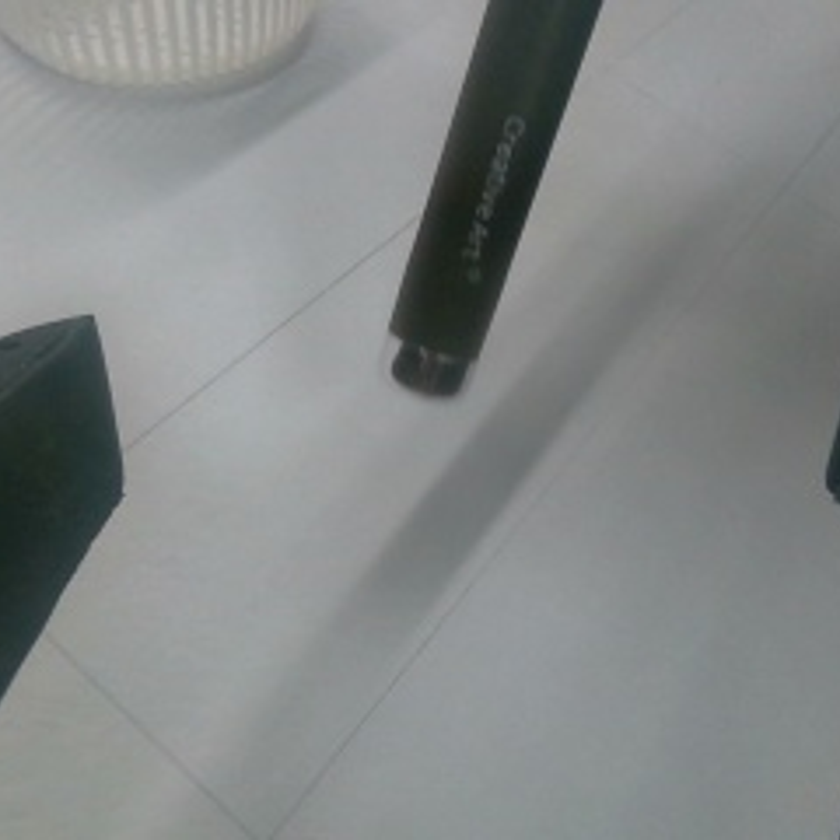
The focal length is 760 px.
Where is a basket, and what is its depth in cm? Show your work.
Pixel: (152, 36)
Opposite edges: (15, 47), (295, 47)
Size in pixels = 295 − 15 = 280 px
Physical size ≈ 9.6 cm
Distance = focal length × physical size / size in pixels = 760 × 9.6 / 280 = 26.1 cm
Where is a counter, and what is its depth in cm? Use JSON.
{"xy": [264, 579], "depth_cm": 19.1}
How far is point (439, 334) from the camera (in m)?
0.135
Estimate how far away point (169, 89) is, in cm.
27.1
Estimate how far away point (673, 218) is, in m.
0.291
